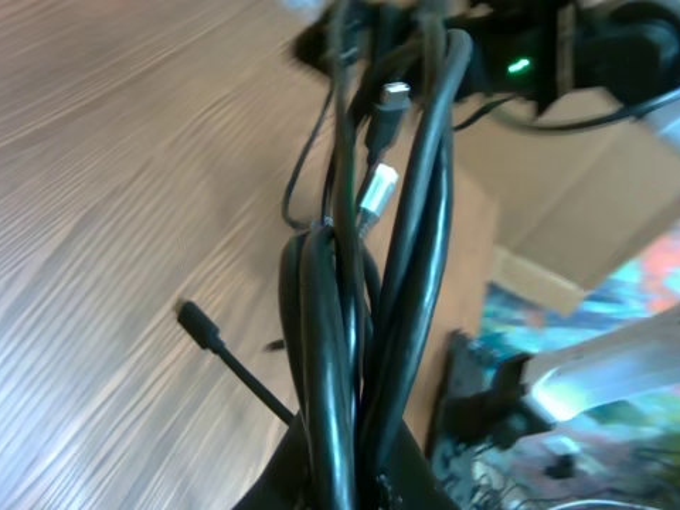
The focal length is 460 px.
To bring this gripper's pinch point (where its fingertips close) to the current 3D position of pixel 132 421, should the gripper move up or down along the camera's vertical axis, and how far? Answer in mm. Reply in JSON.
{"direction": "down", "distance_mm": 118}

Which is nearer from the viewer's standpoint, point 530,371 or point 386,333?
point 386,333

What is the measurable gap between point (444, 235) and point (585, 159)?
95.8cm

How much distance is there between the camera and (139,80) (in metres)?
0.60

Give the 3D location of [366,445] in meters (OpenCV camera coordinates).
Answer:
(0.005, 0.033, 0.079)

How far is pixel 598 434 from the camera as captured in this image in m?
1.50

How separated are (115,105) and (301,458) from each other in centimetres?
59.8

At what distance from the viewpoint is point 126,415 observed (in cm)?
42.3

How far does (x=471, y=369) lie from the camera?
26.72 inches

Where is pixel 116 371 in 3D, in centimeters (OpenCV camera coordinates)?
(-20.7, 10.9, 43.5)

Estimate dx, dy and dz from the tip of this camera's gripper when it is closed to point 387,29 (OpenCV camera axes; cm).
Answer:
(3.5, -21.2, 26.5)

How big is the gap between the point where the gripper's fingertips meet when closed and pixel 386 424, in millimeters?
23

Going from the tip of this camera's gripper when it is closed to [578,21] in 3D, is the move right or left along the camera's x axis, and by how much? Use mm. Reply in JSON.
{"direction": "right", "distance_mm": 147}

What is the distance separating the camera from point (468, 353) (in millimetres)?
691

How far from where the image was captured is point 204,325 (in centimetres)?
49.9

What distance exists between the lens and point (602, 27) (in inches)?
10.70

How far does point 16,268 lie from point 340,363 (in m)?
0.46

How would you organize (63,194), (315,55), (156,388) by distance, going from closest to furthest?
(315,55) < (156,388) < (63,194)

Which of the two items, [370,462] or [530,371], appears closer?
[370,462]

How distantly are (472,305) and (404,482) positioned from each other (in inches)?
30.38

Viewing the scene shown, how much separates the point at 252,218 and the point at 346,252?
1.737ft

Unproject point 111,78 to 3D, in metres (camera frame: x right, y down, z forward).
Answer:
(-0.281, -0.217, 0.575)

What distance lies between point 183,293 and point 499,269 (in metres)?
0.88

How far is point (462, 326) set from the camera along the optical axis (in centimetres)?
75.5

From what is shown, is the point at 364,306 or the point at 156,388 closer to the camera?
the point at 364,306

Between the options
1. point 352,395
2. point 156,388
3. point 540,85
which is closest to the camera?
point 352,395

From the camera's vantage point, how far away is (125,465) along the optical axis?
40.6 centimetres
